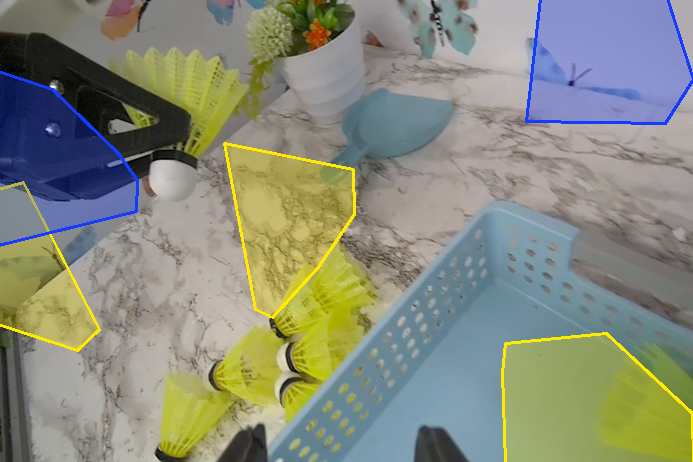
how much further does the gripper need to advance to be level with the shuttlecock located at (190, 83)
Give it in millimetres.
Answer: 160 mm or so.
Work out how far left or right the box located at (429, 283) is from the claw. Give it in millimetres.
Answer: Best guess: 73 mm to the right.
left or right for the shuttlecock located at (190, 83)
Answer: Left, judging by the image.
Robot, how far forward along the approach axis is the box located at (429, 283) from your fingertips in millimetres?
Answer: 177 mm ahead.
